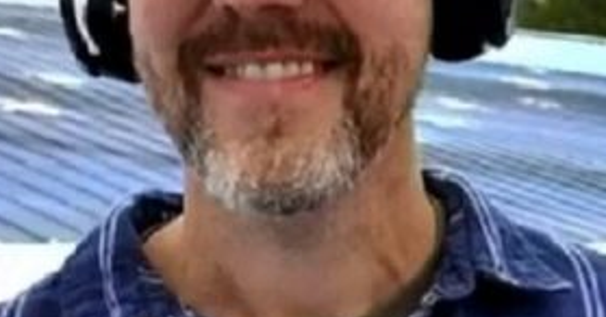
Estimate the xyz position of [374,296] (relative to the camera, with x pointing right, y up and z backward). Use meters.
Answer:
(0.05, -0.10, -1.47)

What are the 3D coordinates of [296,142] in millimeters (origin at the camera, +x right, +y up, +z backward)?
(-4, 11, -1376)

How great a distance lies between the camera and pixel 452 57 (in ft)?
5.26

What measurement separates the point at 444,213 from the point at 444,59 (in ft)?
0.43

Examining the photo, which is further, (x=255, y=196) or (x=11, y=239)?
(x=11, y=239)

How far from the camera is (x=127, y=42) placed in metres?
1.60

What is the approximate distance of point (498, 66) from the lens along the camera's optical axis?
12904mm

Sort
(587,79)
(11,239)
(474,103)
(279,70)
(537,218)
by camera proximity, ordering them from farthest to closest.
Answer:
1. (587,79)
2. (474,103)
3. (537,218)
4. (11,239)
5. (279,70)

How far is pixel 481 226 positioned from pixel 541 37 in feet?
49.5

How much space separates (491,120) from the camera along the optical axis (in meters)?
10.1

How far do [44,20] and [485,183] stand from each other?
16.1ft

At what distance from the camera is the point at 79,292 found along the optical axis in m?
1.45

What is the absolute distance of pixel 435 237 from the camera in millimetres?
1534

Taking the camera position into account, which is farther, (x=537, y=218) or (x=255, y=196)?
(x=537, y=218)

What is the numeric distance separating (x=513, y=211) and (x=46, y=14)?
5.88m

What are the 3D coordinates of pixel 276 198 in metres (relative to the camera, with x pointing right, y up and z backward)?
(-0.02, -0.03, -1.38)

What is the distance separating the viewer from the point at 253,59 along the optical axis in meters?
1.37

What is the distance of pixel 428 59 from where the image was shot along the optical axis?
1.52 meters

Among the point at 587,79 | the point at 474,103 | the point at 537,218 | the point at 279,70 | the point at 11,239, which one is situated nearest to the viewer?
the point at 279,70

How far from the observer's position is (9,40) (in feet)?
36.3

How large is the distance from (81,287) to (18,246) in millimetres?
4619

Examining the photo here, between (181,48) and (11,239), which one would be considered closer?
(181,48)

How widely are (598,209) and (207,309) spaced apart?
6.49 metres
